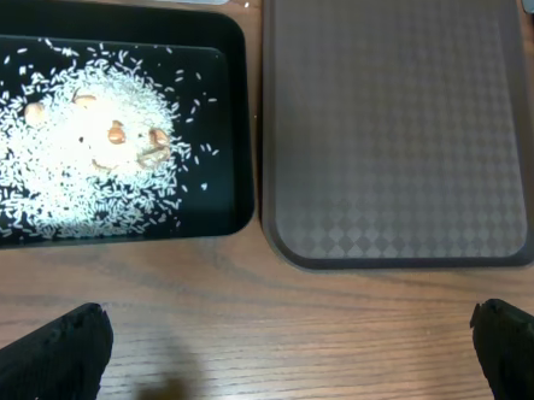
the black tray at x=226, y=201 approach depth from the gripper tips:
0.221m
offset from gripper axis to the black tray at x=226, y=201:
0.053m to the left, 0.088m down
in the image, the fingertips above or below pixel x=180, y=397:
above
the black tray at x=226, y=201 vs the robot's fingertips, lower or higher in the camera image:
higher
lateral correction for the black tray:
0.053m to the left
